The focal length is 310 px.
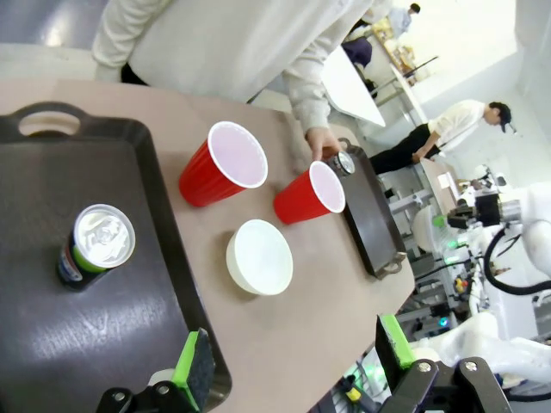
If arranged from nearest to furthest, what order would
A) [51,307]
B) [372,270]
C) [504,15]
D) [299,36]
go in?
[51,307], [299,36], [372,270], [504,15]

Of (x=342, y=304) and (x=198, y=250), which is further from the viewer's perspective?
(x=342, y=304)

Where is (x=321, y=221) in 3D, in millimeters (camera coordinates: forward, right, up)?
(684, 117, -18)

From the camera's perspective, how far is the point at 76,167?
13.10 inches

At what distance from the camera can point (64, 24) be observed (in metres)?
1.200

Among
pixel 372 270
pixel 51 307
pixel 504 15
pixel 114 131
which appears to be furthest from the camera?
pixel 504 15

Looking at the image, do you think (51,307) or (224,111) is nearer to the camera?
(51,307)

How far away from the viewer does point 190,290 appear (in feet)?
1.220

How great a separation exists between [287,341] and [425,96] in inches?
146.92

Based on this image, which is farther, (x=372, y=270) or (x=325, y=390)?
(x=372, y=270)

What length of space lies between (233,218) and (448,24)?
4170mm

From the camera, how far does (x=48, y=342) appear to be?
0.239 meters

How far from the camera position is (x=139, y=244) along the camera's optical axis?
36.6 centimetres

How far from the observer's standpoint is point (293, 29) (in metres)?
0.503

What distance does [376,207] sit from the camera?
2.987ft

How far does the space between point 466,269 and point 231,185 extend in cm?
229.4

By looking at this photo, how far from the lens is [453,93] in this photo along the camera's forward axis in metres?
3.117

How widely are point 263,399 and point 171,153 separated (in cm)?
39.5

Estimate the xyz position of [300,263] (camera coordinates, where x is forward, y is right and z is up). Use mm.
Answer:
(579, 61, -95)

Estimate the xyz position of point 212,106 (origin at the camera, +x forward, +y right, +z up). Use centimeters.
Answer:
(56.6, -10.7, 20.4)

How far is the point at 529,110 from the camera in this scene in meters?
2.883

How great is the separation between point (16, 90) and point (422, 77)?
4.055m

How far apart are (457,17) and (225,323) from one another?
171.74 inches
